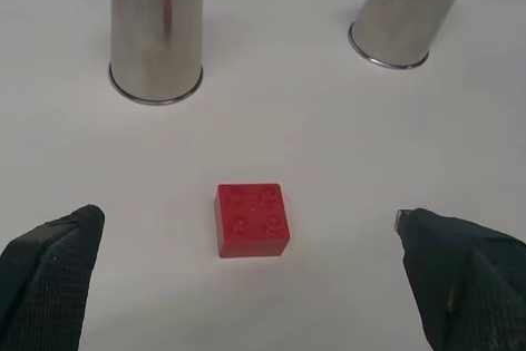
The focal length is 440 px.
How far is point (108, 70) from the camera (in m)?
0.273
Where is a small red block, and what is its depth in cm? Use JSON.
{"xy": [252, 218], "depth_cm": 20.3}
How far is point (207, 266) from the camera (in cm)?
20.5
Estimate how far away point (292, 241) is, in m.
0.215
